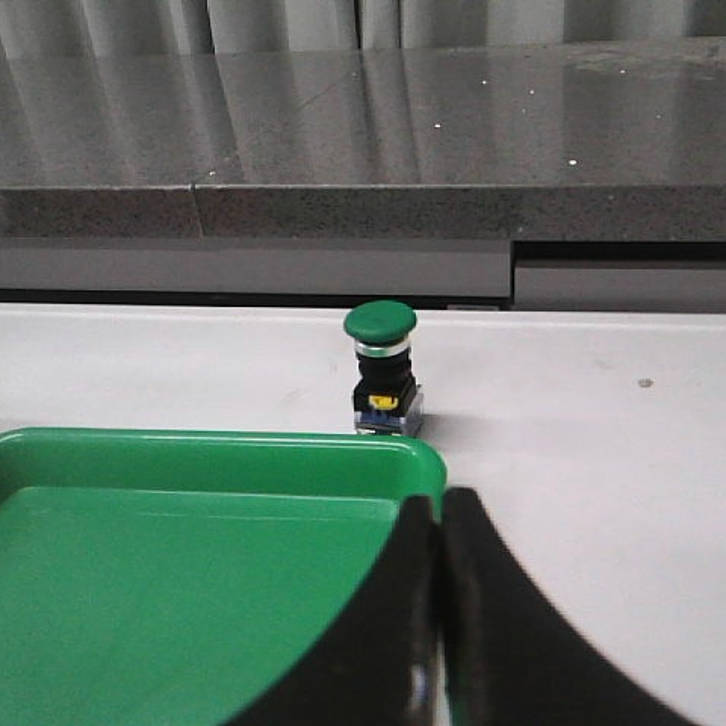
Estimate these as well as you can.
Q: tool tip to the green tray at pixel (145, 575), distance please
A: 0.270 meters
